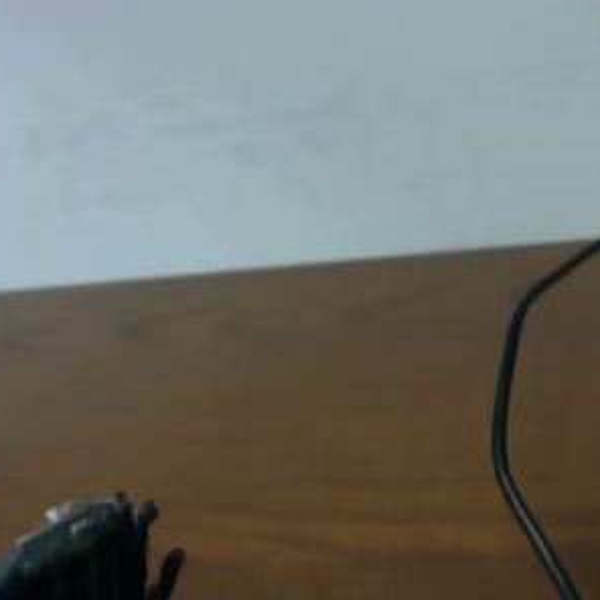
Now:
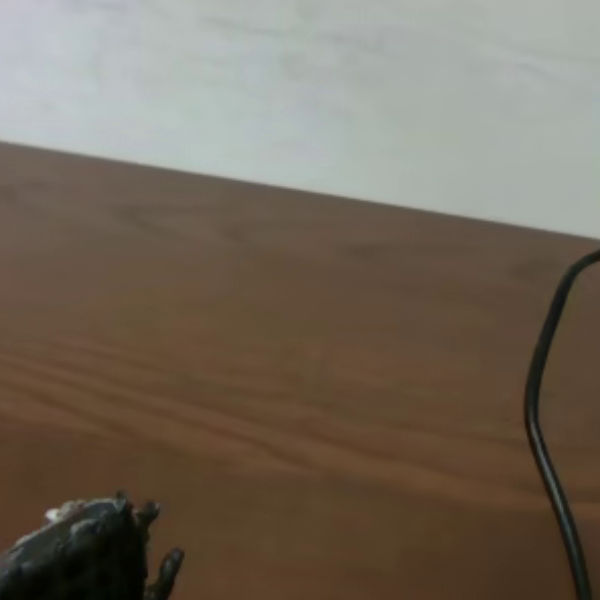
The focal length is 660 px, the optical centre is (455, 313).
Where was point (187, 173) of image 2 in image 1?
[176, 276]
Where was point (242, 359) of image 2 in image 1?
[252, 454]
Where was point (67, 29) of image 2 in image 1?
[32, 172]
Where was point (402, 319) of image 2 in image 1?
[403, 372]
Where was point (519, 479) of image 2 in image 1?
[545, 512]
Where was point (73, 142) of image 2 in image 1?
[65, 275]
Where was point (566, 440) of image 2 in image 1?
[586, 460]
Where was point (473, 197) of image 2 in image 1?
[453, 230]
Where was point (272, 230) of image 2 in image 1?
[264, 313]
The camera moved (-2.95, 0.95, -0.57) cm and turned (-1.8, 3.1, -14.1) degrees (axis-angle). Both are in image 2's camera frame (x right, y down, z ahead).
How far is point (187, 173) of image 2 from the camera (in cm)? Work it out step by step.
Match in image 1: (176, 276)
Lens distortion: small
Without the rotation = (176, 276) rotated by (1.8, -3.1, 14.1) degrees = (153, 181)
Disparity in x = 153 - 187 = -34 px
Pixels from centre = 153 - 455 = -302 px
Depth = (focal length × move right - pixels from centre × move ahead) / disparity = (660 × (-2.95) - (-302) × (-0.57)) / (-34) = (-1947 - 172.14) / (-34) = -2119.14 / (-34) = 62.3 cm
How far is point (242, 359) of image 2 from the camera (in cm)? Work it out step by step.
Match in image 1: (252, 454)
Lens distortion: small
Without the rotation = (252, 454) rotated by (1.8, -3.1, 14.1) degrees = (187, 376)
Disparity in x = 187 - 242 = -55 px
Pixels from centre = 187 - 455 = -268 px
Depth = (focal length × move right - pixels from centre × move ahead) / disparity = (660 × (-2.95) - (-268) × (-0.57)) / (-55) = (-1947 - 152.76) / (-55) = -2099.76 / (-55) = 38.2 cm
